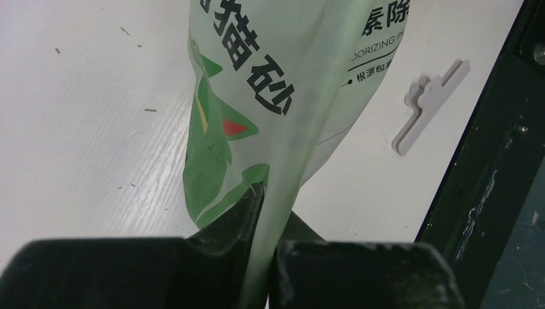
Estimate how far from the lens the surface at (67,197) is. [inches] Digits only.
10.2

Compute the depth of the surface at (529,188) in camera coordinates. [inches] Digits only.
15.5

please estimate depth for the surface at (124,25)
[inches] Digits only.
10.4

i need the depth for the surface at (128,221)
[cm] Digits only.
27.3

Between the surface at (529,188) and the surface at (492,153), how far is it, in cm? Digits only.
8.4

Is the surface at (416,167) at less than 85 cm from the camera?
Yep.

